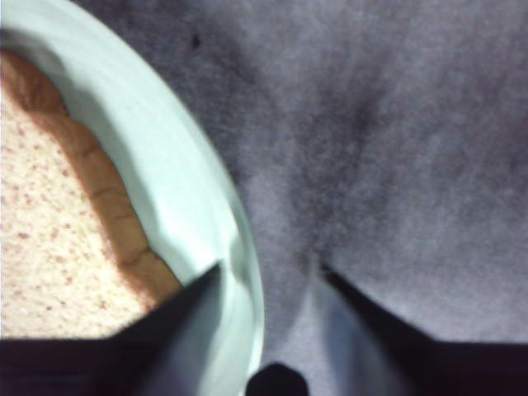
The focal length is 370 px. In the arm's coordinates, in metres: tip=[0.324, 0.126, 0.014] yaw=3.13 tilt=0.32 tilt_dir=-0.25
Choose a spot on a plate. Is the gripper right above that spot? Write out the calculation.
Plate: at (180, 189)
Going straight down, the gripper lands at: (270, 268)
Error right in the image: about -0.035 m
Error up in the image: about 0.026 m
Image right, in the arm's axes = (cos(yaw), sin(yaw)) = (cos(3.13), sin(3.13)) = (-1.000, 0.012)
Image up, in the arm's axes = (-sin(yaw), cos(yaw)) = (-0.012, -1.000)
Move = error right * image right + error up * image up = -0.035 * (-1.000, 0.012) + 0.026 * (-0.012, -1.000) = (0.035, -0.026) m
New position = tip + move = (0.324, 0.126) + (0.035, -0.026) = (0.359, 0.100) m
Distance to move = sqrt(0.035^2 + (-0.026)^2) = 0.044 m
Lined up (within 0.02 m)? 0.044 >= 0.02, so no
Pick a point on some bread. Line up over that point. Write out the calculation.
Bread: at (83, 274)
Going straight down, the gripper lands at: (270, 268)
Error right in the image: about -0.071 m
Error up in the image: about -0.008 m
Image right, in the arm's axes = (cos(yaw), sin(yaw)) = (cos(3.13), sin(3.13)) = (-1.000, 0.012)
Image up, in the arm's axes = (-sin(yaw), cos(yaw)) = (-0.012, -1.000)
Move = error right * image right + error up * image up = -0.071 * (-1.000, 0.012) + (-0.008) * (-0.012, -1.000) = (0.071, 0.007) m
New position = tip + move = (0.324, 0.126) + (0.071, 0.007) = (0.395, 0.133) m
Distance to move = sqrt(0.071^2 + 0.007^2) = 0.071 m
Lined up before the move (within 0.02 m)? 0.071 >= 0.02, so no
